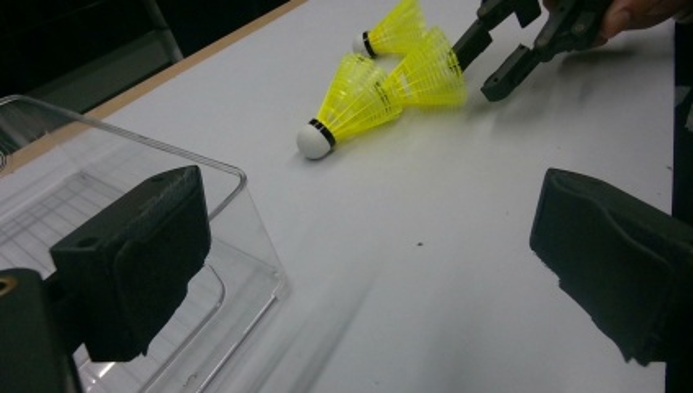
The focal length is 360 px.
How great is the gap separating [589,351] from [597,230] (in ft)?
0.374

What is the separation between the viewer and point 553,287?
17.2 cm

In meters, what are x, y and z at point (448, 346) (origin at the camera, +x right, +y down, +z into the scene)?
(0.046, 0.068, 0.160)

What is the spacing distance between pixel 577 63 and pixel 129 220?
1.259 feet

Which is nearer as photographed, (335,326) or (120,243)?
(120,243)

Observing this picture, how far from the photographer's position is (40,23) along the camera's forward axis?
1.320 meters

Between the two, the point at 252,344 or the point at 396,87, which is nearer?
the point at 252,344

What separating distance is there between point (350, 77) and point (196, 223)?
0.209 meters

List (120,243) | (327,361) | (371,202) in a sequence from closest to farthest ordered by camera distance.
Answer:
(120,243) → (327,361) → (371,202)

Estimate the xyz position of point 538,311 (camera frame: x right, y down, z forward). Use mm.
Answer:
(90, 54, 165)

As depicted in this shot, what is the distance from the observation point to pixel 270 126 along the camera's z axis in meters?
0.327

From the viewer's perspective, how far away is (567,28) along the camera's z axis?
0.843 feet

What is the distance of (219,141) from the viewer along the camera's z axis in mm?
322

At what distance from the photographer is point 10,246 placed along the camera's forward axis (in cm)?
25.8

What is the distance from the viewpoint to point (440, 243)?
20.2cm

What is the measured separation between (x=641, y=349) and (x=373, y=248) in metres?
0.150

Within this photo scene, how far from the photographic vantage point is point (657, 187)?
0.206 meters
